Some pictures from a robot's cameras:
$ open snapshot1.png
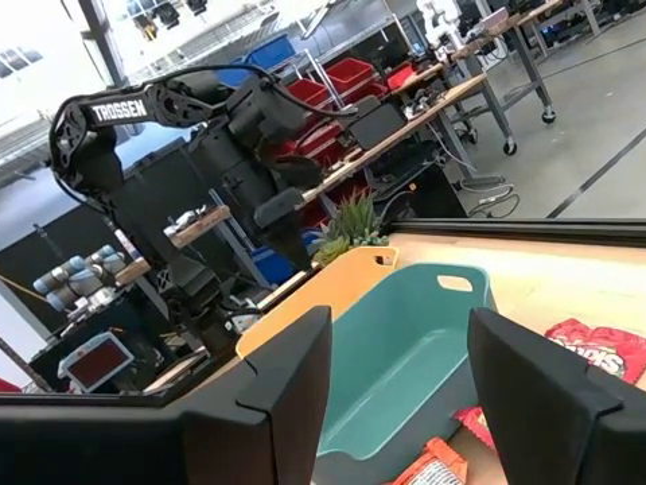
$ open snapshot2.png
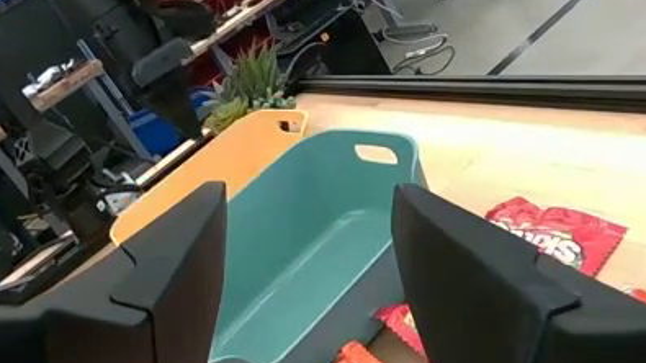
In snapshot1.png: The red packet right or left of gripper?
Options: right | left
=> right
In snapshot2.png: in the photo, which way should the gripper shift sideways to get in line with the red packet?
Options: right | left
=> right
